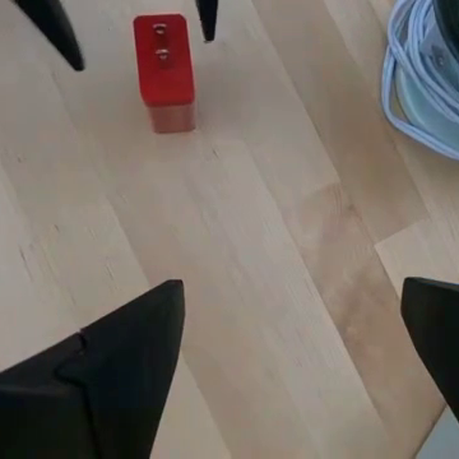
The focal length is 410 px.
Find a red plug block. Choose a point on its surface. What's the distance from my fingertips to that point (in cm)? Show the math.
Where the fingertips would meet: pixel (301, 300), depth: about 10.9 cm
Red plug block: pixel (161, 29), depth: about 21.0 cm
Forward = object depth - fingertip depth = 21.0 - 10.9 = 10.1 cm
Right of the fingertips: about -6.2 cm
Down from the fingertips: about -12.1 cm
Straight-line distance = sqrt(forward^2 + right^2 + down^2) = sqrt(10.1^2 + (-6.2)^2 + (-12.1)^2) = 16.9 cm
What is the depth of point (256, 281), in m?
0.261
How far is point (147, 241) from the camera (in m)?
0.253
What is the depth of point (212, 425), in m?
0.247
